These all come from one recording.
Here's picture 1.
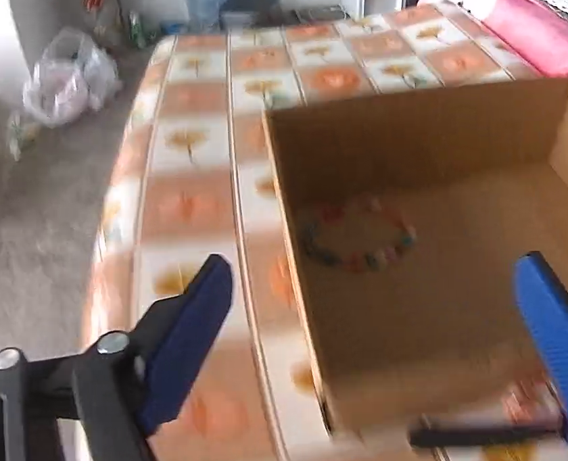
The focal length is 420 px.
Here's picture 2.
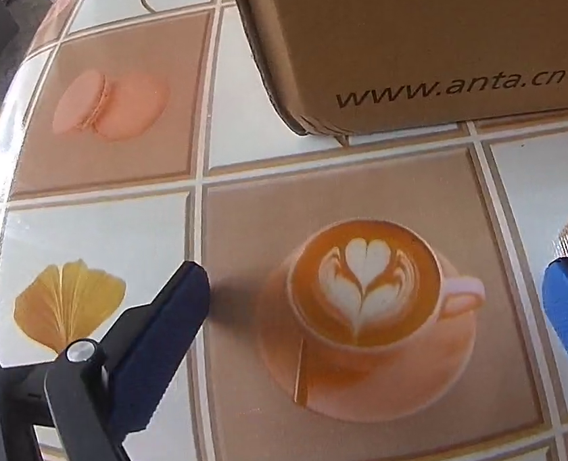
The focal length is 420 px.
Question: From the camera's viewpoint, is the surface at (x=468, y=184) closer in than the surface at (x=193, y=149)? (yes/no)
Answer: yes

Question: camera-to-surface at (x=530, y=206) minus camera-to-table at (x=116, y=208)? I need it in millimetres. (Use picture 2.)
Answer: Just about -30 mm.

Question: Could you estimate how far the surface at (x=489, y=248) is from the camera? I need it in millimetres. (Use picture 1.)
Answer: I'd say 326 mm.

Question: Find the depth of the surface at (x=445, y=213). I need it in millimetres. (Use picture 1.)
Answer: Depth: 358 mm.

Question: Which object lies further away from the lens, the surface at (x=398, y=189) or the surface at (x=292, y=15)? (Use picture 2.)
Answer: The more distant is the surface at (x=398, y=189).

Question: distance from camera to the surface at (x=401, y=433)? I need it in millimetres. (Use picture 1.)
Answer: The camera is 245 mm from the surface at (x=401, y=433).

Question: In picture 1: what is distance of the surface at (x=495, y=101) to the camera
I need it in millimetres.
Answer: The surface at (x=495, y=101) sits about 325 mm away.

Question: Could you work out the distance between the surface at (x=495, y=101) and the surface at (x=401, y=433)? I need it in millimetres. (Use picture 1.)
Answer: ~290 mm

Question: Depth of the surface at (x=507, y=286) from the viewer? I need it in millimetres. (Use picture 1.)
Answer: 300 mm from the camera.

